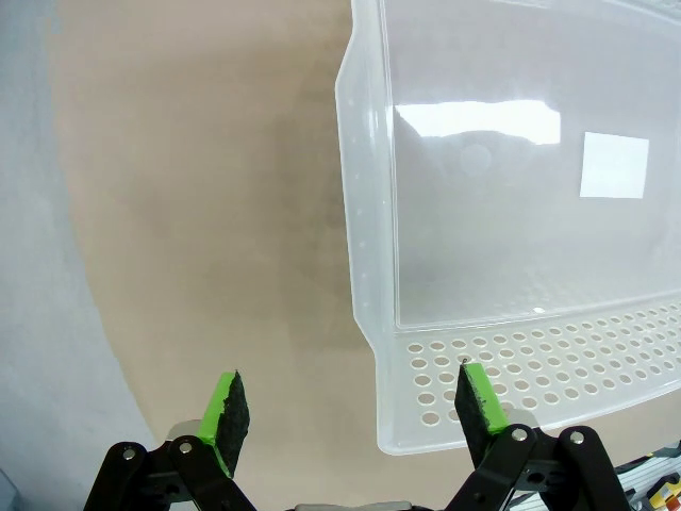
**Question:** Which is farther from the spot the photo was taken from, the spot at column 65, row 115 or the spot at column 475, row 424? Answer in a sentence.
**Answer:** In terms of distance to the camera, between the spot at column 65, row 115 and the spot at column 475, row 424 the larger belongs to the spot at column 65, row 115.

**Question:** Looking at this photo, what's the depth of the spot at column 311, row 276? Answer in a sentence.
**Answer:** The camera is separated from the spot at column 311, row 276 by 199mm.

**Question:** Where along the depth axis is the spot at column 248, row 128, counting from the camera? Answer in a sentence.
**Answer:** The spot at column 248, row 128 lies at roughly 168mm from the camera.

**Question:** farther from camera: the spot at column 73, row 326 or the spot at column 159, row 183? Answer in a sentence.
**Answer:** Comparing the spot at column 159, row 183 and the spot at column 73, row 326, the more distant object is the spot at column 73, row 326.

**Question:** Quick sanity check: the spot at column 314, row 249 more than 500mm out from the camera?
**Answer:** No.

